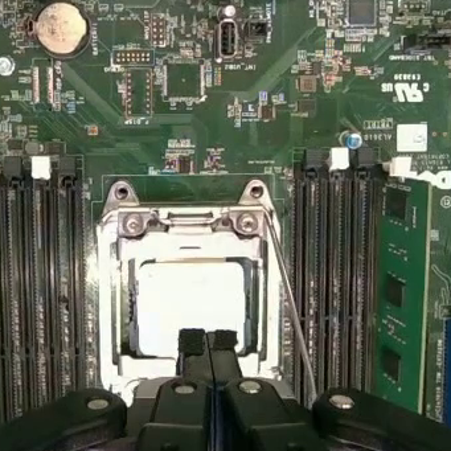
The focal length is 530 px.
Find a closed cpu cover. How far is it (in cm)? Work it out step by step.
Location: (181, 226)
Opposite edges: (98, 291), (286, 279)
Apparent span = √((286 - 98)² + (291 - 279)²) = 188 px
Actual span ≈ 7.9 cm
Distance from the camera = focal length · actual span / apparent span = 530 · 7.9 / 188 = 22.3 cm
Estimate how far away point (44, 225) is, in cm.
21.4
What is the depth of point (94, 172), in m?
0.22
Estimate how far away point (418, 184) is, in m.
0.19
